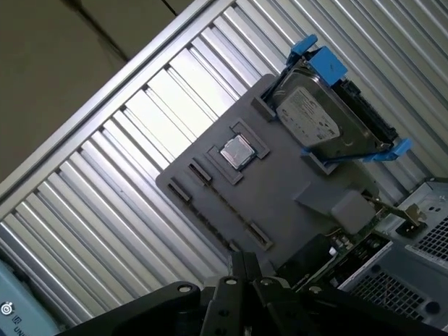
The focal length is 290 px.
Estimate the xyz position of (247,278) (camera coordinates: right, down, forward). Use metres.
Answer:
(0.010, 0.048, 0.122)

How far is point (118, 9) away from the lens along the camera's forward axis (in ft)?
3.73

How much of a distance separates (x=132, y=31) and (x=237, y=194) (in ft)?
3.40

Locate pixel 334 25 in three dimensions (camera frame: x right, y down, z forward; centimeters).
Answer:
(14.4, -18.6, 37.5)

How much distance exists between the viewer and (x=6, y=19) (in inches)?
44.11

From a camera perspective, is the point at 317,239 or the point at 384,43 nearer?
the point at 317,239

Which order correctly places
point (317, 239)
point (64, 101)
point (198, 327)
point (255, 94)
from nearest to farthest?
1. point (198, 327)
2. point (317, 239)
3. point (255, 94)
4. point (64, 101)

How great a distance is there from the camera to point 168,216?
37.4cm

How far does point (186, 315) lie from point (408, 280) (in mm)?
254

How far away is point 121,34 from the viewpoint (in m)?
1.13

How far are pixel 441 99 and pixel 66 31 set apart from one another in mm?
1262

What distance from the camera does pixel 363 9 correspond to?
1.233 ft

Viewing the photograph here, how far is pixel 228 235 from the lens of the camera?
14.42 inches

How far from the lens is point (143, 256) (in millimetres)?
373

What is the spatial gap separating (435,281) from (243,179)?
0.22 meters

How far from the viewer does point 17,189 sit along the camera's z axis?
369 mm
